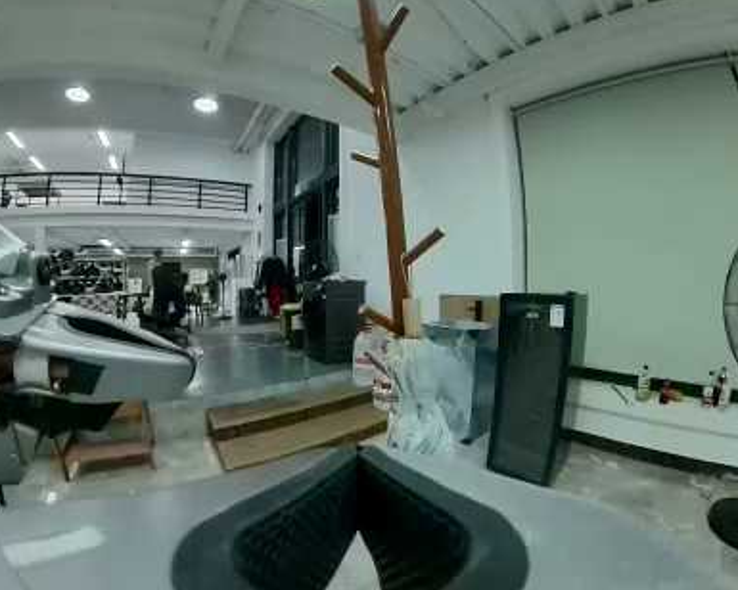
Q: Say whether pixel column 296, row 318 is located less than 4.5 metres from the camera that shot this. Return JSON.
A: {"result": true}
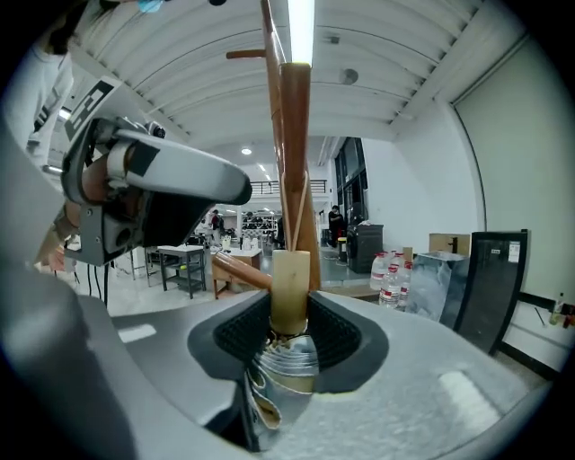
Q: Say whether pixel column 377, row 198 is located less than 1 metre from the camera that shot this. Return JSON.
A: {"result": false}
